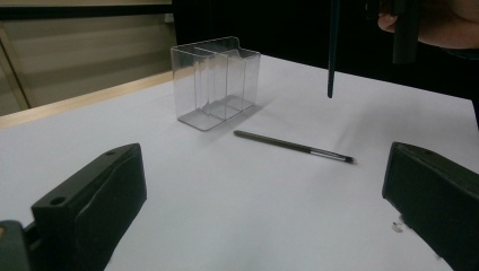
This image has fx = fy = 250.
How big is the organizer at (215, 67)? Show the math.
Physical size ≈ 12.3 cm
Edge pixels: (214, 39), (221, 123)
Size in the image = √((221 - 214)² + (123 - 39)²) = 84 px
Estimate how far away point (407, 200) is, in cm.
7.2
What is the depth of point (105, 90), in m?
0.468
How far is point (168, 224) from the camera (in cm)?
20.0
